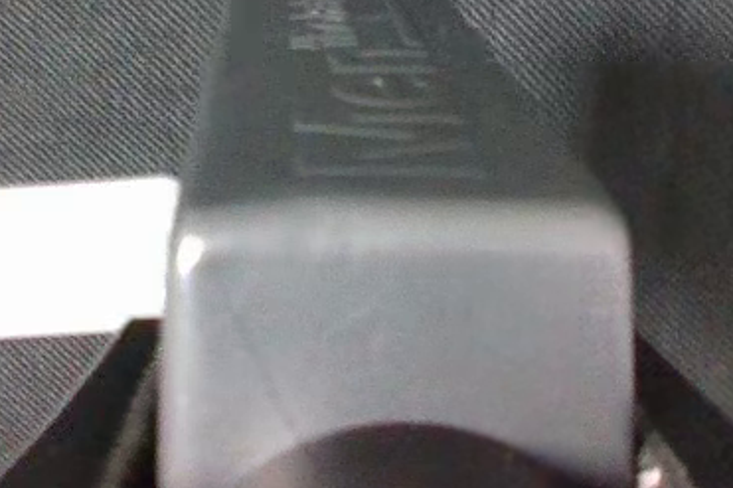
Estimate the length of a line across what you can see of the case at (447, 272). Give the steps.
Physical size ≈ 3.6 cm
Opposite edges: (168, 272), (629, 272)
Apparent size = 629 - 168 = 461 px
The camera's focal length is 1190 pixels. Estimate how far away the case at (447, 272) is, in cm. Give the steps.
Depth = focal length × physical size / apparent size = 1190 × 3.6 / 461 = 9.3 cm
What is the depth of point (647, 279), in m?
0.290
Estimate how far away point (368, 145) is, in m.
0.110
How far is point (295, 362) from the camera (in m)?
0.092
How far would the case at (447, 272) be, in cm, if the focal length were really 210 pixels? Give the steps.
Depth = focal length × physical size / apparent size = 210 × 3.6 / 461 = 1.6 cm
